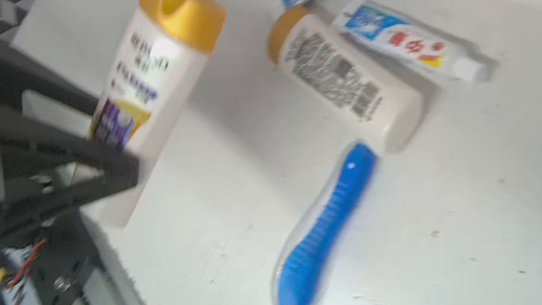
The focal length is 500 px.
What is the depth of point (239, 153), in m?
0.345
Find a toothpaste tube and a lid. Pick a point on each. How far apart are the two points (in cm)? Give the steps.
Toothpaste tube: at (367, 23), depth ≈ 31.1 cm
Lid: at (298, 13), depth ≈ 33.8 cm
Difference in the image plane ≈ 4.1 cm
Depth difference = 33.8 − 31.1 = 2.7 cm
Total distance = √(difference in the image plane² + depth difference²) = √(4.1² + 2.7²) = 4.9 cm
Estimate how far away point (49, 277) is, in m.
0.415
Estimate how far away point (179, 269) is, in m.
0.346
